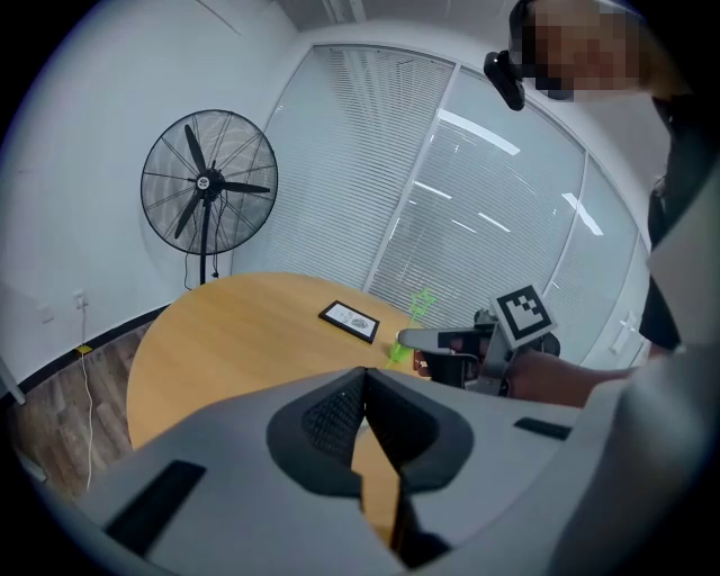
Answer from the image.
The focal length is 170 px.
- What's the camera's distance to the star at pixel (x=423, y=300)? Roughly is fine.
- 98 cm.
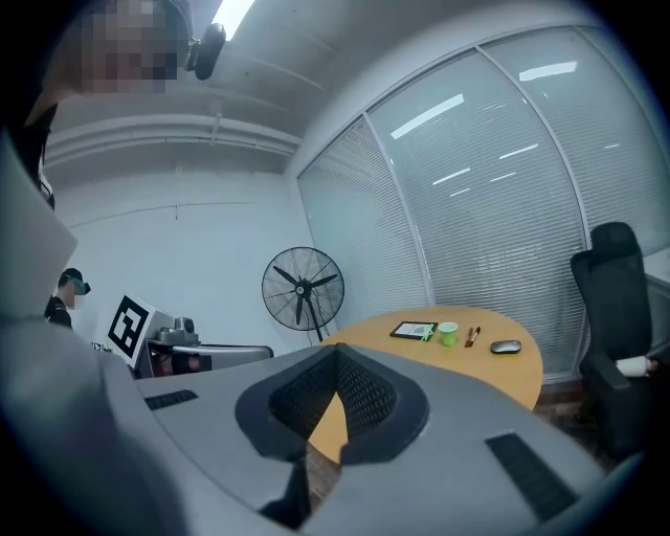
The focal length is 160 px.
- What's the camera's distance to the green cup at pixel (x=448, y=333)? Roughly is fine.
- 50 cm.
